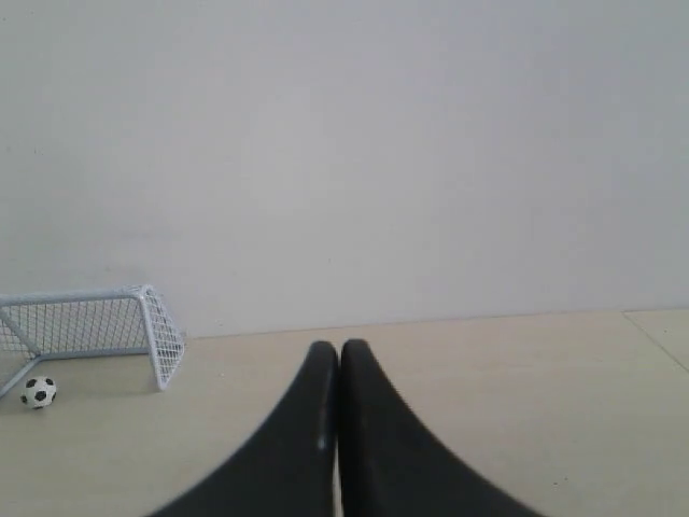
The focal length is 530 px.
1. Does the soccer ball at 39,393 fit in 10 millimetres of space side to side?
No
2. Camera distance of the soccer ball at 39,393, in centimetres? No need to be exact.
60 centimetres
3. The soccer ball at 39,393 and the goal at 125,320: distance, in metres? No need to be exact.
0.12 metres
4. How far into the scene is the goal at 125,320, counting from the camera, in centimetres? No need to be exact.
67 centimetres
